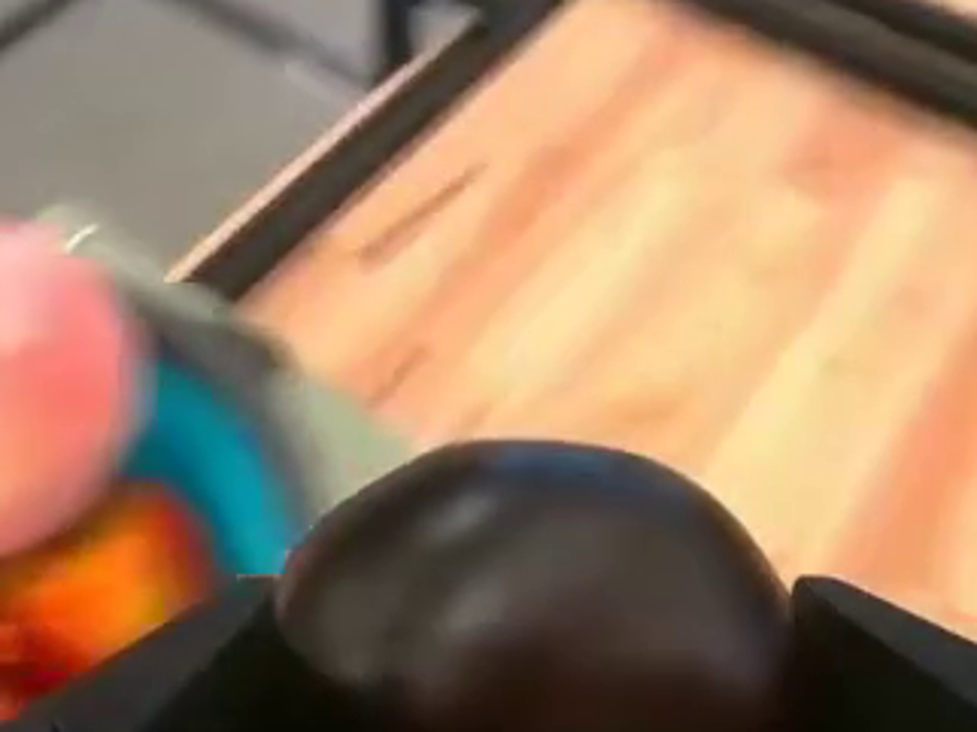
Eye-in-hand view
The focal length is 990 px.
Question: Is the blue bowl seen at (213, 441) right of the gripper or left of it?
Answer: left

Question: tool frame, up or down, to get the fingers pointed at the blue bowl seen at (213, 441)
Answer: down

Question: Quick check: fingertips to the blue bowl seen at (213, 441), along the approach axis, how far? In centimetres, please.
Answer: 13.6

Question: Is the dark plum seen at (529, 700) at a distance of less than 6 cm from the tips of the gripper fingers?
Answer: Yes.

